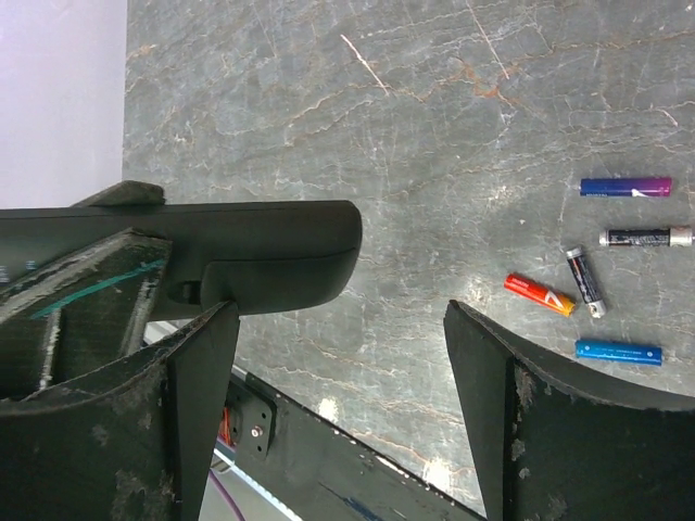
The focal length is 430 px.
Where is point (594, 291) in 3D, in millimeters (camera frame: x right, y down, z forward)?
(146, 18, 247)

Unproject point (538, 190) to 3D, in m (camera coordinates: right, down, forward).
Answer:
(0.122, -0.045, 0.267)

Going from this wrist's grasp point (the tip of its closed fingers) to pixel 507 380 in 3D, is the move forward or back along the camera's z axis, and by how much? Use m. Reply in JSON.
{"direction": "back", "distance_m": 0.054}

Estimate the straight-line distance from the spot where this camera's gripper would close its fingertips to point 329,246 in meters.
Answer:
0.024

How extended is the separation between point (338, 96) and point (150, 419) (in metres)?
0.315

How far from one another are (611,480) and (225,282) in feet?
0.381

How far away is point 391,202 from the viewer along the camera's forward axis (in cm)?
33.0

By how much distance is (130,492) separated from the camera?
0.076 m

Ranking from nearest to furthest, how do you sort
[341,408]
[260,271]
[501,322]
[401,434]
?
[260,271] < [501,322] < [401,434] < [341,408]

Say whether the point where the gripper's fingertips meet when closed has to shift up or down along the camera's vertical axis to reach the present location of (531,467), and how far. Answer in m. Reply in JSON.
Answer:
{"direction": "down", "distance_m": 0.023}

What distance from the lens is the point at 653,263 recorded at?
0.236m

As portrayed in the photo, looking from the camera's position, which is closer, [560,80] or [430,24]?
[560,80]

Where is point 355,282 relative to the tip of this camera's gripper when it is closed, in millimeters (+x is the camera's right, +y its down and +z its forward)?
(11, 0, 209)

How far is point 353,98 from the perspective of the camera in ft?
1.116

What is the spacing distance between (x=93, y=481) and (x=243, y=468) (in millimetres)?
456

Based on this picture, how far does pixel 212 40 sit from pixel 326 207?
368mm

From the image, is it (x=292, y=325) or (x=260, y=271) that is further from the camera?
(x=292, y=325)

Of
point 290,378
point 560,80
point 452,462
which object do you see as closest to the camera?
point 560,80

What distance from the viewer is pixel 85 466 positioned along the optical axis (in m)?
0.063

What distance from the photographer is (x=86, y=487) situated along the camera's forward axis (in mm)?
64

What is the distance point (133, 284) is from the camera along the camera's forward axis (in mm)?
122

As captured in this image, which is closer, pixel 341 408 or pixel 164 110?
pixel 341 408

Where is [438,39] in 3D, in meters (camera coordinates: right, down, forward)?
(0.065, -0.155, 0.294)

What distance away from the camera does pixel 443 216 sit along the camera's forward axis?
306mm

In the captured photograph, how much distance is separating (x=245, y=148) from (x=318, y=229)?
30.1 cm

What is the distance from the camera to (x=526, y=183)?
0.889 ft

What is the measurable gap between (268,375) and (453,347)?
1.078 ft
